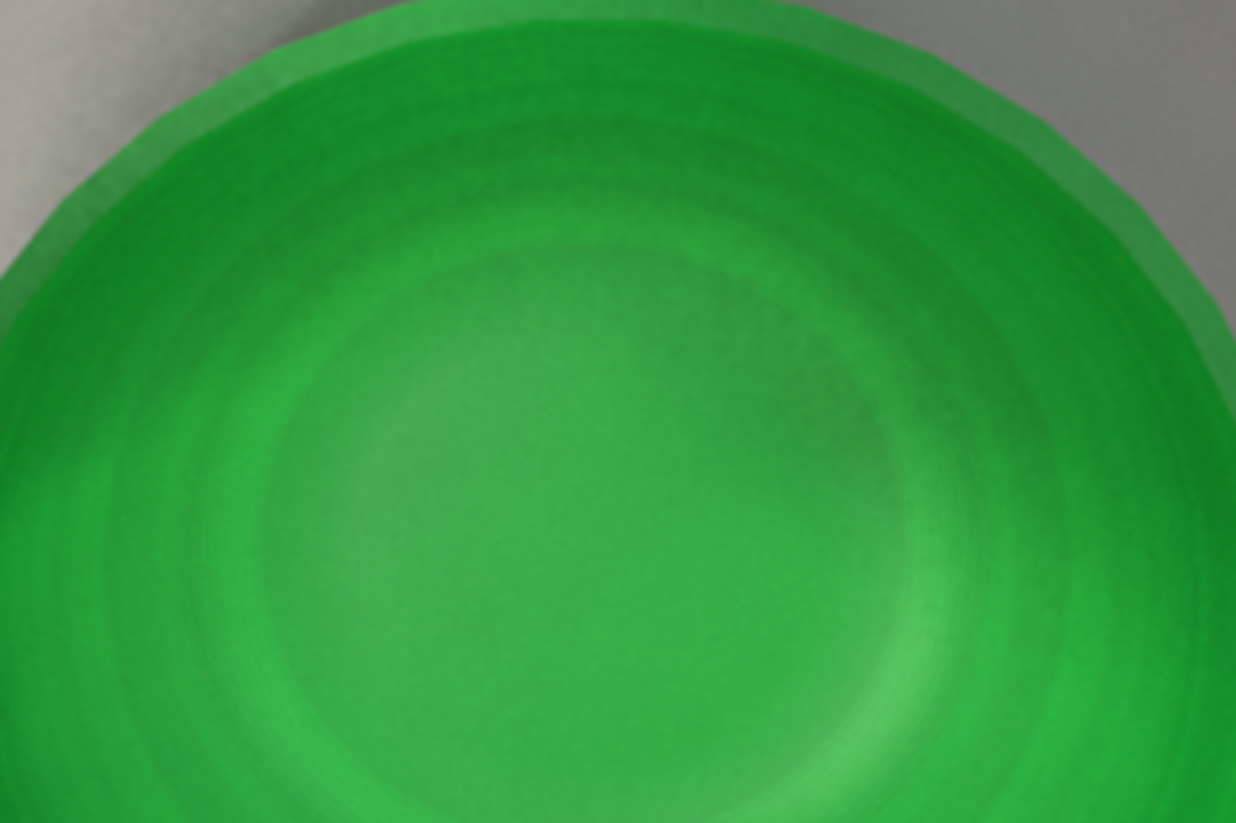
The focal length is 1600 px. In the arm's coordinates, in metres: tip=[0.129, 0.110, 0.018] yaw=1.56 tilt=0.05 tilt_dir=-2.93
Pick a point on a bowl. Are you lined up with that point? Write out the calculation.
Bowl: at (597, 517)
Going straight down, the gripper lands at: (504, 475)
Error right in the image ≈ 0.009 m
Error up in the image ≈ -0.004 m
Image right, in the arm's axes = (cos(yaw), sin(yaw)) = (cos(1.56), sin(1.56)) = (0.011, 1.000)
Image up, in the arm's axes = (-sin(yaw), cos(yaw)) = (-1.000, 0.011)
Move = error right × image right + error up × image up = 0.009 × (0.011, 1.000) + (-0.004) × (-1.000, 0.011) = (0.004, 0.009) m
Goal = tip + move = (0.129, 0.110) + (0.004, 0.009) = (0.133, 0.119) m
Distance to move = √(0.004² + 0.009²) = 0.010 m
Lined up (within 0.02 m)? 0.010 < 0.02, so yes
